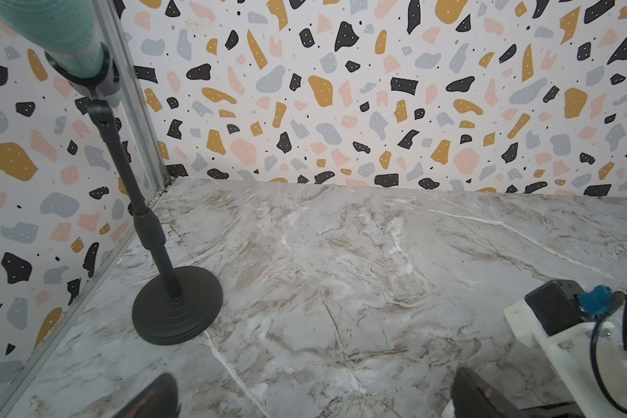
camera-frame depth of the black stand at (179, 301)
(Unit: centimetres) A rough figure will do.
~37 cm
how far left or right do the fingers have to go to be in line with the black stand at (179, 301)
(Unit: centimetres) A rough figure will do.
18 cm left
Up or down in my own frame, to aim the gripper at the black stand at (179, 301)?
down
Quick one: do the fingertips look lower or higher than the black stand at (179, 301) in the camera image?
lower
